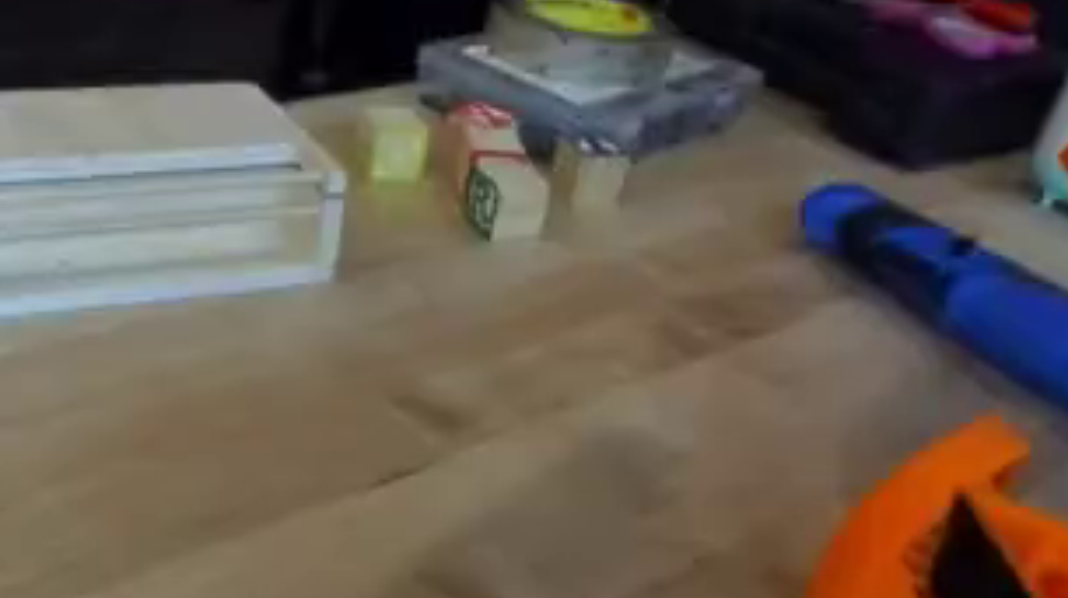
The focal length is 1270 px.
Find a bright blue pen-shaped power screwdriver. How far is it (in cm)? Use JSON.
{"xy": [1031, 326], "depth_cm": 57.9}
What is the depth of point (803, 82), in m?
0.850
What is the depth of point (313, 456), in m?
0.479
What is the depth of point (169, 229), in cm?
55.8
